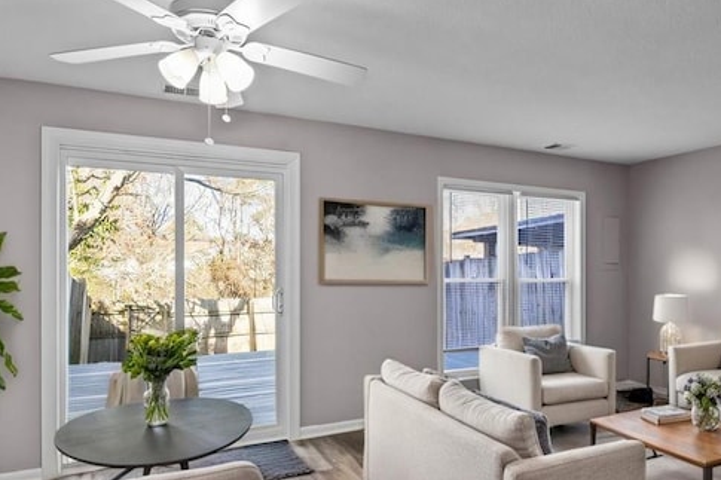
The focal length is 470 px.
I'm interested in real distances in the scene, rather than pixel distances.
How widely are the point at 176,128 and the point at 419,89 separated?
1.77m

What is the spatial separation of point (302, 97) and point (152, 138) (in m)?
1.10

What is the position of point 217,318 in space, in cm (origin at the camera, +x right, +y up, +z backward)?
(-110, -61, -362)

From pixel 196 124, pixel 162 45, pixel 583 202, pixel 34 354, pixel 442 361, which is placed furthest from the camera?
pixel 583 202

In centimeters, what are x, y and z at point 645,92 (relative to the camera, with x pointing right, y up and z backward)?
(196, 100, -332)

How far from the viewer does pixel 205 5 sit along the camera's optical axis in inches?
72.5

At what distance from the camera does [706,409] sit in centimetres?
276

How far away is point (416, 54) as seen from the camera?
273 centimetres

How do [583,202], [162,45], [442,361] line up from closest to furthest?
[162,45] < [442,361] < [583,202]

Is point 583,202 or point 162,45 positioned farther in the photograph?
point 583,202

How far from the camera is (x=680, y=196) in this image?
5042 mm

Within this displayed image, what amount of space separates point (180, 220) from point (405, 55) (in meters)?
1.99

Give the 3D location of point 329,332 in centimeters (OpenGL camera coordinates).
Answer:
(-26, -77, -389)

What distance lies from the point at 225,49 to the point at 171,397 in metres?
1.94

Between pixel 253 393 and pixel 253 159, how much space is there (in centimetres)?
184

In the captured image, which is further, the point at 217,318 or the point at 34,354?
the point at 217,318

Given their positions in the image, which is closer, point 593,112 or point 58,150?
point 58,150

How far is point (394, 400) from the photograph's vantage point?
2.46 metres

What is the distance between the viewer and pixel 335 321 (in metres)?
3.91

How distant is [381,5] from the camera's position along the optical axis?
7.27 feet

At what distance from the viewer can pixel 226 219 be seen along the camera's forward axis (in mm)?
3686

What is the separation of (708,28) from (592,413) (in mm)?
2823

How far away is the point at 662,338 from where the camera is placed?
4.71m
